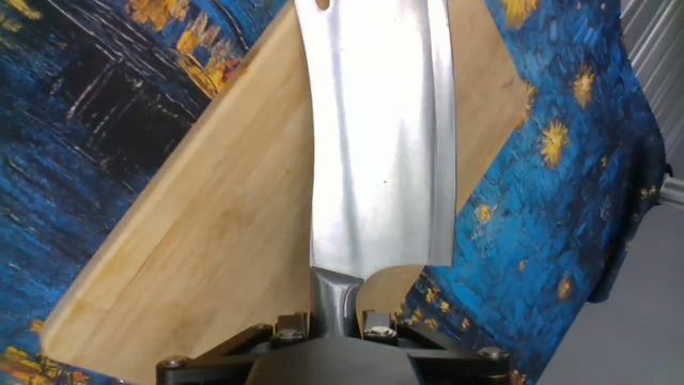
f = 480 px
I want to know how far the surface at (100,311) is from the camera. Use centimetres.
24.4 cm.
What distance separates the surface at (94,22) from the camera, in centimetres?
21.7 cm.
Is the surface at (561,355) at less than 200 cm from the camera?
Yes.
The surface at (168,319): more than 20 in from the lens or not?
No.
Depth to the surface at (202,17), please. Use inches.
9.6 in.
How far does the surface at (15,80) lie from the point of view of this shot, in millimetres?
205 mm.
